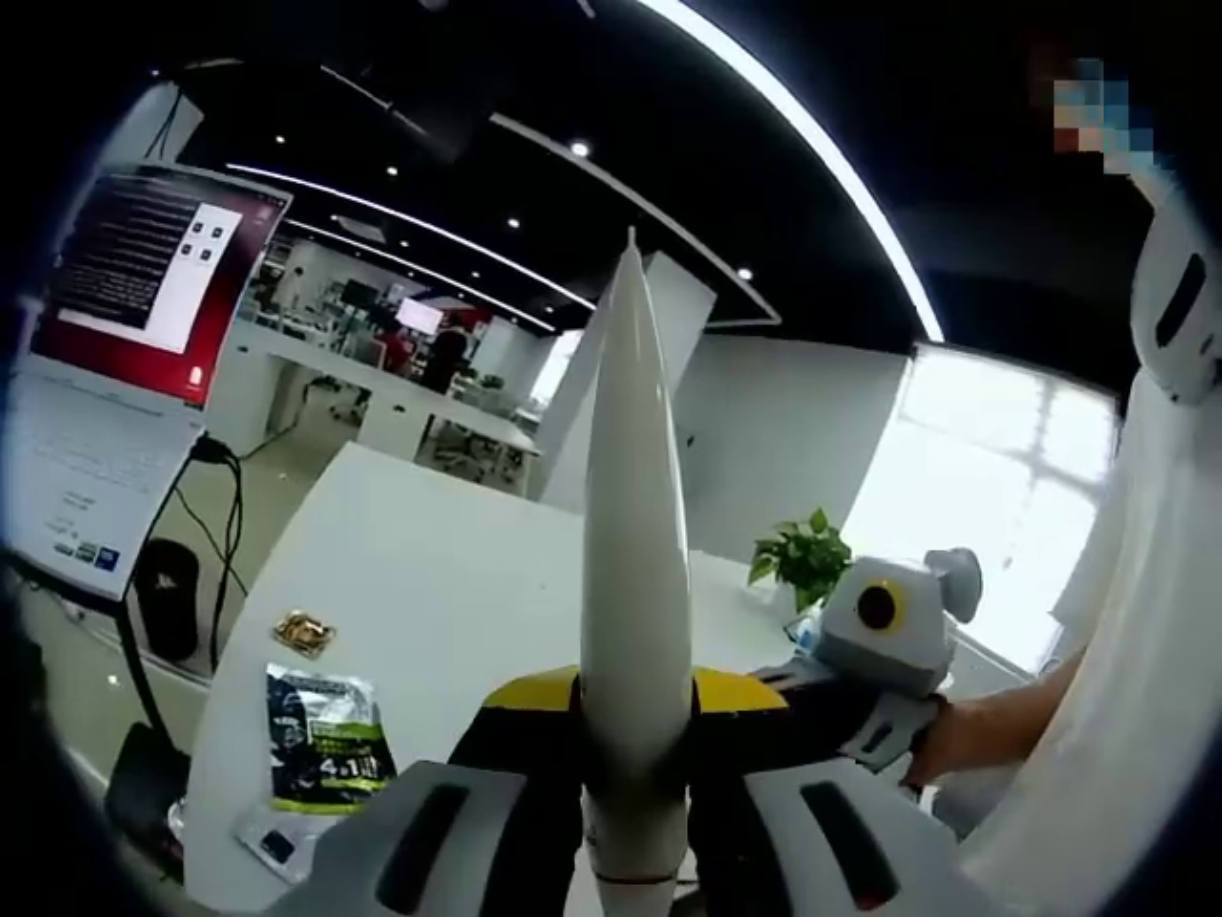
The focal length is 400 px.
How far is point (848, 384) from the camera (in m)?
2.776
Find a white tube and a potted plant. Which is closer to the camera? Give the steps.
White tube: at (638, 591), depth ≈ 9.1 cm
Potted plant: at (808, 554), depth ≈ 115.8 cm
Comparison: 9.1 < 115.8
Answer: white tube
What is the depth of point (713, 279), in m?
3.196
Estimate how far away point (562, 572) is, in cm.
87.0
